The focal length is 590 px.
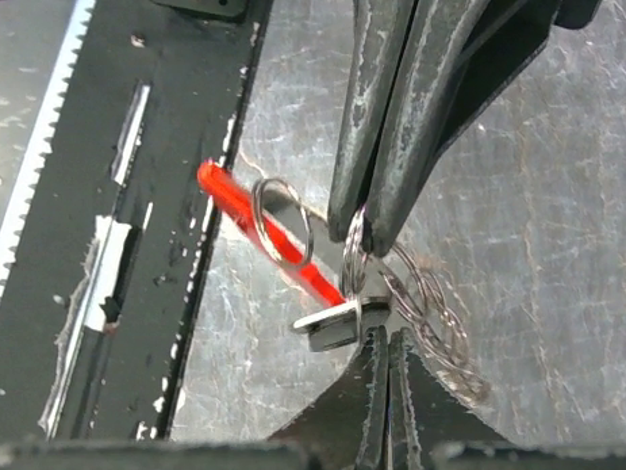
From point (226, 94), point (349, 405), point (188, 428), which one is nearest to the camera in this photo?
point (349, 405)

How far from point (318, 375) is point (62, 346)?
15.7cm

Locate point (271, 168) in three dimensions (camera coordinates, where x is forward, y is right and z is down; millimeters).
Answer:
(402, -26, -44)

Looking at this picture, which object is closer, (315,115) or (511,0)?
(511,0)

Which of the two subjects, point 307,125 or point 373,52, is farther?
point 307,125

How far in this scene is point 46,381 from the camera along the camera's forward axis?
0.373 m

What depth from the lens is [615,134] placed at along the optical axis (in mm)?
388

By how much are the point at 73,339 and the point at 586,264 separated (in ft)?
1.080

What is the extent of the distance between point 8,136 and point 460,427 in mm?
414

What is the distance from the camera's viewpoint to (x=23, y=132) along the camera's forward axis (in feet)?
1.377

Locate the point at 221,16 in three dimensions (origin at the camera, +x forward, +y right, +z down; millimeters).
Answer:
(424, -61, -149)

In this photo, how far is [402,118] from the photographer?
0.104 metres

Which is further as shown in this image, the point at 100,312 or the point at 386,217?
the point at 100,312

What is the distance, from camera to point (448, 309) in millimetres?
367

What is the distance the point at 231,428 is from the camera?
35.9cm

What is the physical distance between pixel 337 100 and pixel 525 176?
0.139 m

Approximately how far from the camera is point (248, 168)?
40.3 centimetres

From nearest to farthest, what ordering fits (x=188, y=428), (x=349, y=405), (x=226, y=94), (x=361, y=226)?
(x=349, y=405) < (x=361, y=226) < (x=188, y=428) < (x=226, y=94)

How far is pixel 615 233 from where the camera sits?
1.211ft

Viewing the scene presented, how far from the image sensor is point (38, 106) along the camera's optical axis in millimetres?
424

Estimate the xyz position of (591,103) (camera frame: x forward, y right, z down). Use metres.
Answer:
(0.395, 0.197, -0.093)

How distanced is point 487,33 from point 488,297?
27.4 cm
